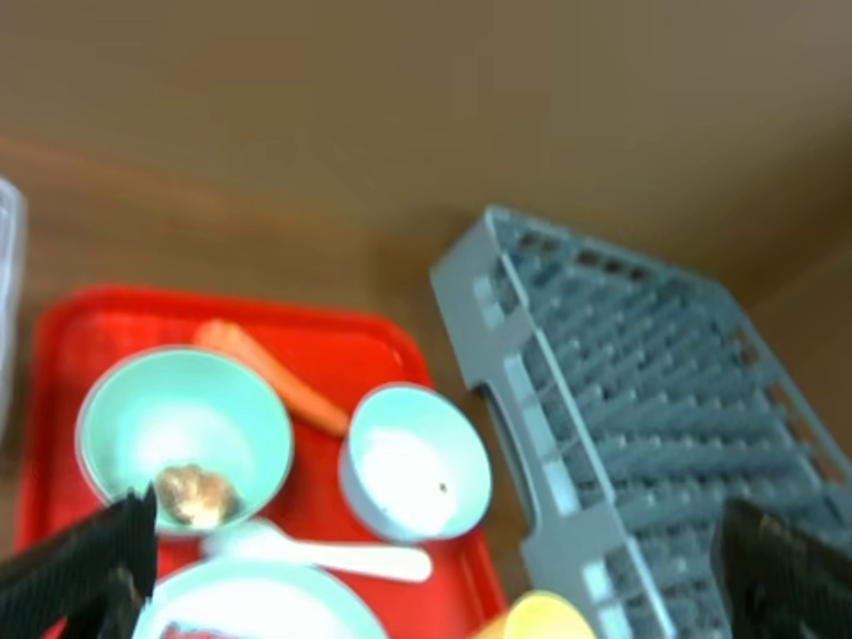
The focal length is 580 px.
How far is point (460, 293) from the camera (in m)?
0.60
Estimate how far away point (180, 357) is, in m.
0.37
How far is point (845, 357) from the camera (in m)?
0.89
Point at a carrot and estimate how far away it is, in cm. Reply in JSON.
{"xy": [220, 336], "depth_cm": 40.7}
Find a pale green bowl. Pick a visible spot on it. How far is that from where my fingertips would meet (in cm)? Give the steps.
Where the fingertips would meet: at (432, 525), depth ≈ 9.5 cm
Pale green bowl: at (181, 409), depth ≈ 38.6 cm
Forward = object depth − fingertip depth = 38.6 − 9.5 = 29.1 cm
Right of the fingertips ≈ -17.1 cm
Down from the fingertips ≈ 2.5 cm
Distance = √(forward² + right² + down²) = √(29.1² + (-17.1)² + 2.5²) = 33.8 cm
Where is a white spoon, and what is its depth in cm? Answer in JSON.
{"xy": [252, 540], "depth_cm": 35.6}
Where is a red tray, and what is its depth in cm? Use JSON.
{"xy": [348, 352], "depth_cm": 50.9}
